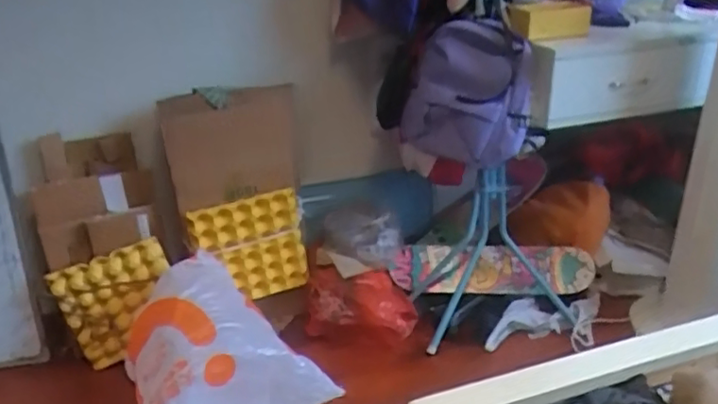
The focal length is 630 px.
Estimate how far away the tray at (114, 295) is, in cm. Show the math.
Edge pixels: (59, 309), (168, 262)
Physical size ~ 30.9 cm
Size in pixels = sqrt((168 - 59)**2 + (309 - 262)**2) = 119 px
Depth = focal length * physical size / size in pixels = 630 * 30.9 / 119 = 163.6 cm
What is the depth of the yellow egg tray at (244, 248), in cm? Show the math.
Edge pixels: (190, 244), (300, 217)
Physical size ~ 30.7 cm
Size in pixels = sqrt((300 - 190)**2 + (244 - 217)**2) = 113 px
Depth = focal length * physical size / size in pixels = 630 * 30.7 / 113 = 171.2 cm
